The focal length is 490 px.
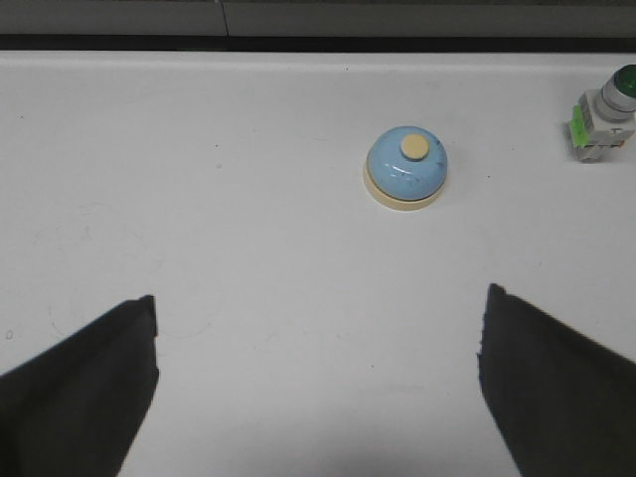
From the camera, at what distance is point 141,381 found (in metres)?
0.094

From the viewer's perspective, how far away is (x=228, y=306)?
337 millimetres

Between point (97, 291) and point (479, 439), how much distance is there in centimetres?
26.9

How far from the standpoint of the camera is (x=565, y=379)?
0.079m

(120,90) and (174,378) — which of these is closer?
(174,378)

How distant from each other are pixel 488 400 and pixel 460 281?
0.844ft

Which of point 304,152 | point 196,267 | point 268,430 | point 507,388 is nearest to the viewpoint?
point 507,388

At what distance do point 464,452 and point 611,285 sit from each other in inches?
6.25

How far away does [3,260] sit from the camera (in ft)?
1.141

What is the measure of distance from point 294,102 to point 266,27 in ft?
0.234

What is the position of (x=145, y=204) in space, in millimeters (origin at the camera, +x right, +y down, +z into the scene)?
(-130, -9, 368)

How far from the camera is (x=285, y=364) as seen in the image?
322 millimetres

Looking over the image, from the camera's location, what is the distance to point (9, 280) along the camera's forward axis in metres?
0.342

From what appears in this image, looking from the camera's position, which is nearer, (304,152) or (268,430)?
(268,430)

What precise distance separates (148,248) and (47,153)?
0.394 ft

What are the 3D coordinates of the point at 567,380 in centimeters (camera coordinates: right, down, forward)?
(4.0, 2.6, 7.9)

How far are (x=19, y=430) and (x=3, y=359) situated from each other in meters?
0.316

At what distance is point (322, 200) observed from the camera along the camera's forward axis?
373 mm

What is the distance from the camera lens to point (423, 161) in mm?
347

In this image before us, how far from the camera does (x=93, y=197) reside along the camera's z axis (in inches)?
14.56

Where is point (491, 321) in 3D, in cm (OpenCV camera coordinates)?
(3.6, 2.2, 10.2)

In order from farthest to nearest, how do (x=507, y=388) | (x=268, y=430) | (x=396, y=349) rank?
1. (x=396, y=349)
2. (x=268, y=430)
3. (x=507, y=388)
